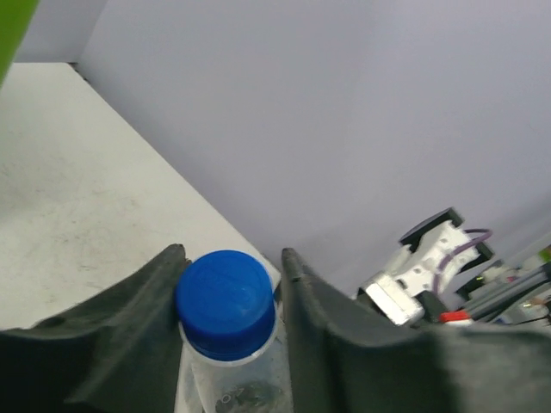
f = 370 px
What's the range from the camera to pixel (461, 213)? Report lengths in inches. Just the number. -> 30
Pixel (461, 213) is how far from pixel (51, 87)? Report lengths in inches. Just the number. -> 34
Tell me how far into the scene pixel (205, 283) sits, measured from the camera. Report lengths in inches. Just the number. -> 4
Depth to pixel (51, 87), please. Report lengths in inches. Just the number. -> 29
distance camera pixel (523, 202)
Report lengths in inches. Just the number. -> 29
Ranking pixel (29, 336) and pixel (550, 248) by distance from the camera, which comes out farther? -> pixel (550, 248)
Distance from camera to pixel (485, 173): does it exceed 44 inches? -> No.
How far does pixel (523, 202) sit from pixel (29, 336)? Report lengths in inches. Just the number. -> 33
